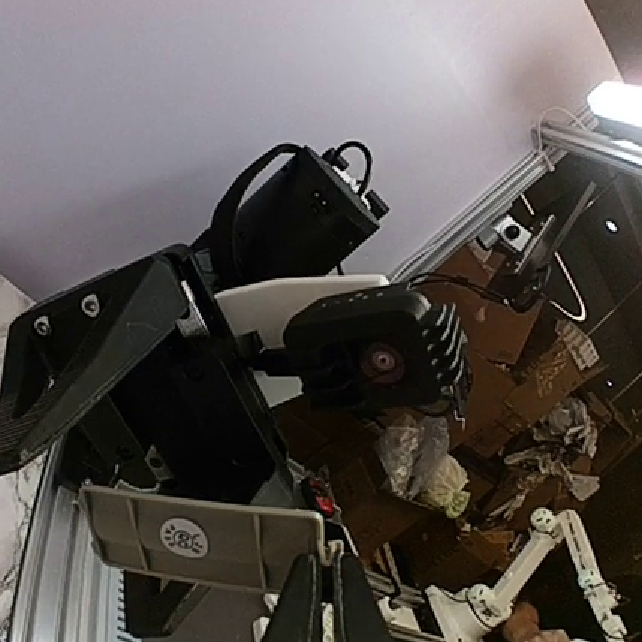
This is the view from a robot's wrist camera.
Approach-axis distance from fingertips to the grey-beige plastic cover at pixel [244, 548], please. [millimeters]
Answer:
6
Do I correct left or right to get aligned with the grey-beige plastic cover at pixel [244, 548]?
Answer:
left
